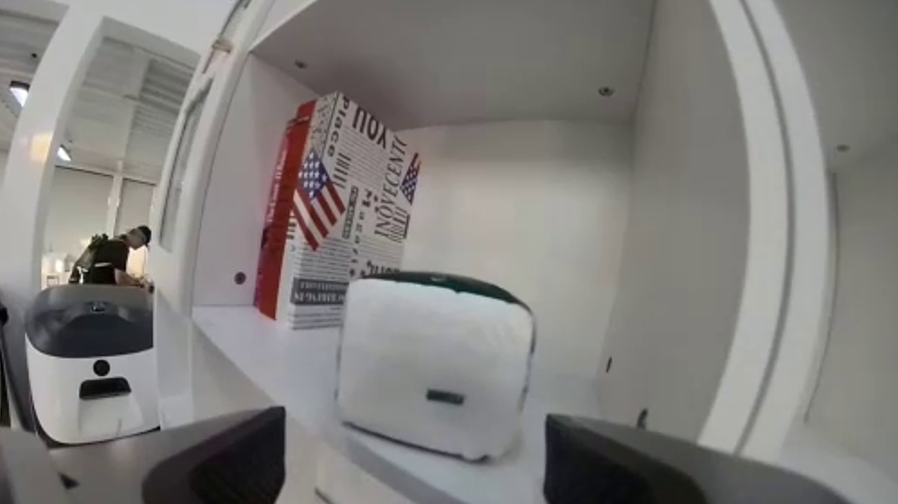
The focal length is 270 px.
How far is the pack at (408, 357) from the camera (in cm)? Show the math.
True size ≈ 8.6 cm
Endpoints: (340, 344), (527, 381)
Size in the image = sqrt((527 - 340)^2 + (381 - 344)^2) = 191 px
Depth = focal length * true size / size in the image = 270 * 8.6 / 191 = 12.2 cm
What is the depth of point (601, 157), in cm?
26.2
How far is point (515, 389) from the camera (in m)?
0.110
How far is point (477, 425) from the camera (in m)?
0.113
